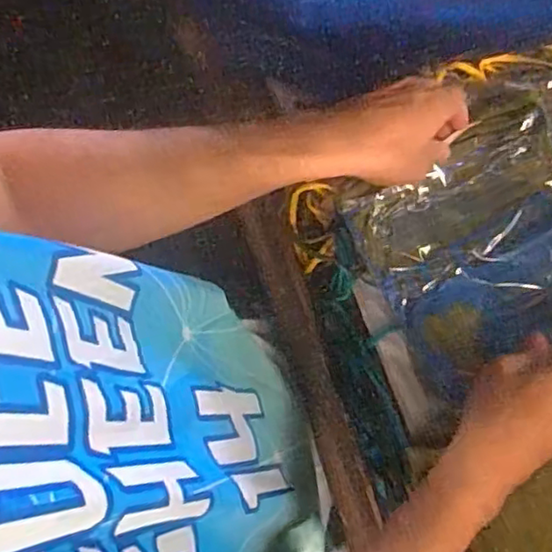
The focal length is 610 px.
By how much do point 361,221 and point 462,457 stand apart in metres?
0.21

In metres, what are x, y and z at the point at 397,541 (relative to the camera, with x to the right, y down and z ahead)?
(0.080, 0.173, 0.392)

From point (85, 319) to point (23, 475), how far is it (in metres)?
0.09

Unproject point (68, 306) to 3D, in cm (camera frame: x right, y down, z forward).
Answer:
(-9.6, 1.5, 31.5)

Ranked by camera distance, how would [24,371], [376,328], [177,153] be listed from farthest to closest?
[376,328] > [177,153] > [24,371]

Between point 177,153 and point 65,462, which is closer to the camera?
point 65,462

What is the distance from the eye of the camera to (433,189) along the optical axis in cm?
51.8

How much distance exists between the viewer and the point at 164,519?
0.32m

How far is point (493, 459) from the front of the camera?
390 millimetres

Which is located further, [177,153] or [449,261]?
[449,261]

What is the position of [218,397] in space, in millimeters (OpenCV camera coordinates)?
(-35, 80, 416)

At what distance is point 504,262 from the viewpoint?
0.51m

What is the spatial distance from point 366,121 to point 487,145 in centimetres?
15.0

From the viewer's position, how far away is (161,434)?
13.68 inches

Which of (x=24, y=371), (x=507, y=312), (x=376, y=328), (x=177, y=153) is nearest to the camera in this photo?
(x=24, y=371)

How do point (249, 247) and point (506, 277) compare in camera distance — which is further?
point (249, 247)

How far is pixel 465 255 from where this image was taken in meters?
0.51

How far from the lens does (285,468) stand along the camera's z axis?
458mm

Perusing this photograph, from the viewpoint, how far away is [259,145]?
428mm

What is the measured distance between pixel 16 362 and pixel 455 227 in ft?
1.20

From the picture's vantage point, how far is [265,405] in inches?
18.68

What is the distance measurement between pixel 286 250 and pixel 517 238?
22.1 centimetres

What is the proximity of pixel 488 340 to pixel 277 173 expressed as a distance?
232 millimetres
